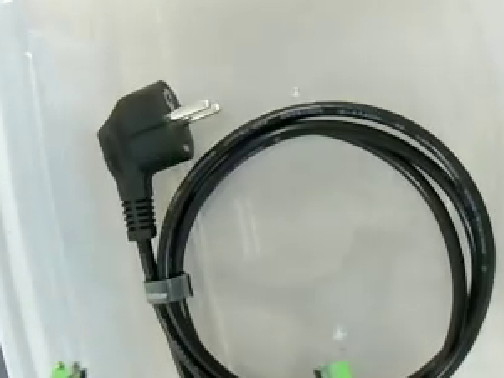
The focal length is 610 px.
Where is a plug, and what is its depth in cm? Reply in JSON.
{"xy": [144, 136], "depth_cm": 24.8}
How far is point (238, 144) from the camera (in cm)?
25.4
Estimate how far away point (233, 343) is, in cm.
28.6
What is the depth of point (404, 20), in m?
0.26
